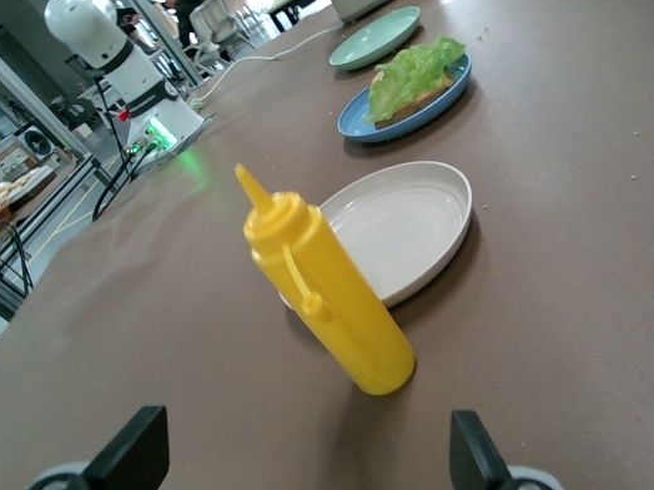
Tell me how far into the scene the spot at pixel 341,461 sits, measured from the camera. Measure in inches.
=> 12
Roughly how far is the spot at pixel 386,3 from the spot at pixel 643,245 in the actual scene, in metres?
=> 1.12
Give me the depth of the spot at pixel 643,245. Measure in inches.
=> 12
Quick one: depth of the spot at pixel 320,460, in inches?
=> 12
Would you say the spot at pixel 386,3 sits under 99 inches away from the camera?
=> Yes.
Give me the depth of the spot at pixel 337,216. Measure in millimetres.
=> 519
